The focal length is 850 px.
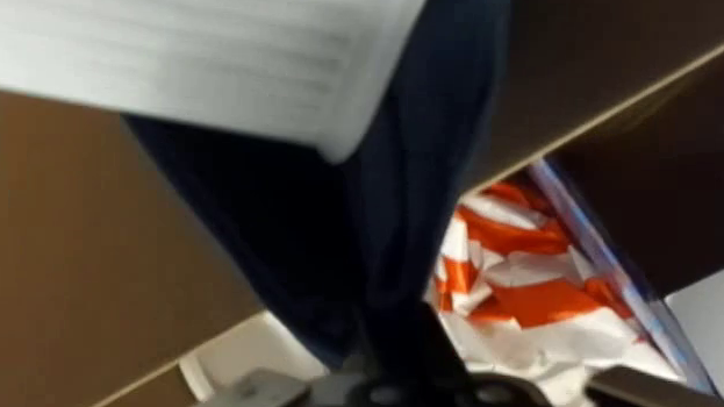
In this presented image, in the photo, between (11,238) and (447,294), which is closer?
(11,238)

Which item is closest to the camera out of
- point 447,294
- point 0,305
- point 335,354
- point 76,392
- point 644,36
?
point 335,354

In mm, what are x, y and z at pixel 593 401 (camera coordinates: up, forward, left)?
(-29, 129, -34)

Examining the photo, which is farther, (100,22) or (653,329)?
(653,329)

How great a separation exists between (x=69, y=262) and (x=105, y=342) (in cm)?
5.7

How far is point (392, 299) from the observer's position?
0.160m

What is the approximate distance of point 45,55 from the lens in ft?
0.583

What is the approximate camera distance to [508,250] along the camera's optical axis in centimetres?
48.0

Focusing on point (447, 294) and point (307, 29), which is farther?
point (447, 294)

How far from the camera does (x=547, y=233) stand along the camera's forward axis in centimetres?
47.5

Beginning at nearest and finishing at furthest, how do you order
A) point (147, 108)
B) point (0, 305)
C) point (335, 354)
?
point (335, 354)
point (147, 108)
point (0, 305)

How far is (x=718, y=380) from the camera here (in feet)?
1.407

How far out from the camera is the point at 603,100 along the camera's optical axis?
0.843 feet

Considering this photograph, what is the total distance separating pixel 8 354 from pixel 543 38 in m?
0.246

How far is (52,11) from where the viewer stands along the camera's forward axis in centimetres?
17.1

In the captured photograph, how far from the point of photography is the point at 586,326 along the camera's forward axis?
44.1 cm

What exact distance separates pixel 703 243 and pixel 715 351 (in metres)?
0.056

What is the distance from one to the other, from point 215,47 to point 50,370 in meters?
0.199

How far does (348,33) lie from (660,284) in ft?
1.065

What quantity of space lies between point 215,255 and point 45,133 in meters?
0.167

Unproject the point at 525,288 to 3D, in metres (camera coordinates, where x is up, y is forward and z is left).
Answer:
(-0.046, 0.463, -0.085)

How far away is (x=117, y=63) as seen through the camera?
181mm

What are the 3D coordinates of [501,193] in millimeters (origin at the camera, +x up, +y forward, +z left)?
(5, 484, -75)
